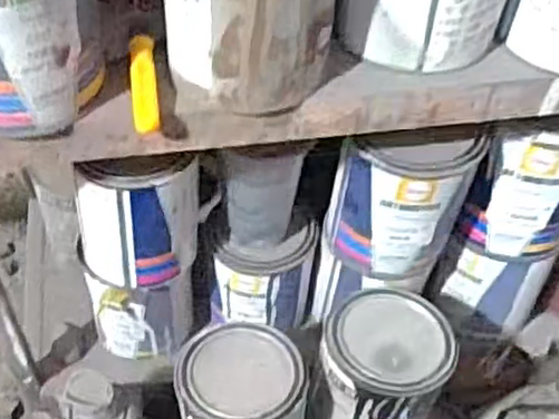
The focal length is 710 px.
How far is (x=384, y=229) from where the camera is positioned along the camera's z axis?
61.0 cm

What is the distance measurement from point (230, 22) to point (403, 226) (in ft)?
0.82

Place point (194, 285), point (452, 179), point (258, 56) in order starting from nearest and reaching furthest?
point (258, 56) → point (452, 179) → point (194, 285)

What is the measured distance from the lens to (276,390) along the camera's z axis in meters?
0.56

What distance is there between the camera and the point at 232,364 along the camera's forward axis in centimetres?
57.8

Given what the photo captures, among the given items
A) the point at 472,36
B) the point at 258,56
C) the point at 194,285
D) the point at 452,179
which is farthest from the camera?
the point at 194,285

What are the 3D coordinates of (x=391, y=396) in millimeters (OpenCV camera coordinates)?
(88, 152, 576)

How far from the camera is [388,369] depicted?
583 millimetres

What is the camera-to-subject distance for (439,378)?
1.934 ft

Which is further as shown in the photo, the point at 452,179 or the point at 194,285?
the point at 194,285

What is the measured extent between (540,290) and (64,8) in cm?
55.0

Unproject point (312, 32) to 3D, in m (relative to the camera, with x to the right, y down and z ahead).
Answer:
(0.018, -0.105, 0.452)

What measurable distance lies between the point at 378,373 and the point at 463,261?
0.18 m

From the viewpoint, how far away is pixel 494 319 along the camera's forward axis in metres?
0.73

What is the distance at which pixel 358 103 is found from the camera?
0.49 metres

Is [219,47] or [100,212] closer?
[219,47]

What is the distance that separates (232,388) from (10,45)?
0.31 metres

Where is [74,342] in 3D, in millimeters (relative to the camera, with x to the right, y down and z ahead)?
(-222, 144, 733)

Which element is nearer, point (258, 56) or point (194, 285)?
point (258, 56)

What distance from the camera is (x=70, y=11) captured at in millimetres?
418

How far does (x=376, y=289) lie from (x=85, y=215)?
264mm

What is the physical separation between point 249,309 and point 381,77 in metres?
0.31

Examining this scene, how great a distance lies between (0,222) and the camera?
0.98 m
